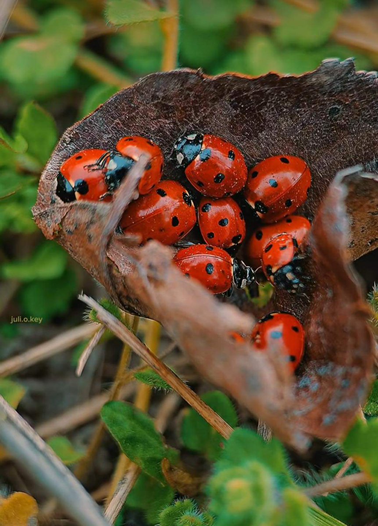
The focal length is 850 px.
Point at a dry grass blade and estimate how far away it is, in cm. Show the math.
Location: (160, 368)
Endpoints: (81, 294), (230, 434)
Size in pixels = √((230 - 81)² + (434 - 294)²) = 204 px
True size ≈ 1.8 cm
Distance from the camera = focal length · true size / size in pixels = 850 · 1.8 / 204 = 7.5 cm
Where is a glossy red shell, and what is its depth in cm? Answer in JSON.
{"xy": [161, 214], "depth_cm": 7.7}
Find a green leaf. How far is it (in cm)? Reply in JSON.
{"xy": [136, 437], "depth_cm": 7.8}
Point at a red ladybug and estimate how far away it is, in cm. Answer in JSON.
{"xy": [213, 268], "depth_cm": 7.7}
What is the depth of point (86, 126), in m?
0.079
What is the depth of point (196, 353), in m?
0.063
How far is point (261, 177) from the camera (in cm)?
8.3
